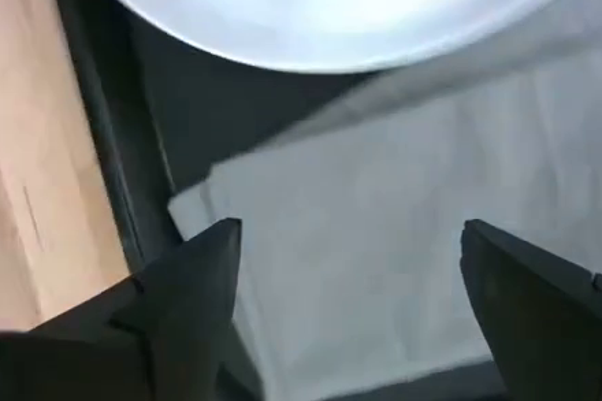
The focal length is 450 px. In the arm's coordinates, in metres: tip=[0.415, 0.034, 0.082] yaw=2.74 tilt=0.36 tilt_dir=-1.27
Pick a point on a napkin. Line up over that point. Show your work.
Napkin: at (430, 184)
Spot straight below the gripper: (389, 198)
Error right in the picture ~ 0.017 m
Error up in the picture ~ 0.007 m
Picture right, in the arm's axes = (cos(yaw), sin(yaw)) = (cos(2.74), sin(2.74)) = (-0.920, 0.391)
Picture up, in the arm's axes = (-sin(yaw), cos(yaw)) = (-0.391, -0.920)
Move = error right * picture right + error up * picture up = 0.017 * (-0.920, 0.391) + 0.007 * (-0.391, -0.920) = (-0.018, 0.000) m
New position = tip + move = (0.415, 0.034) + (-0.018, 0.000) = (0.397, 0.034) m
Distance to move = sqrt((-0.018)**2 + 0.000**2) = 0.018 m
Lined up before moving (within 0.02 m)? 0.018 < 0.02, so yes
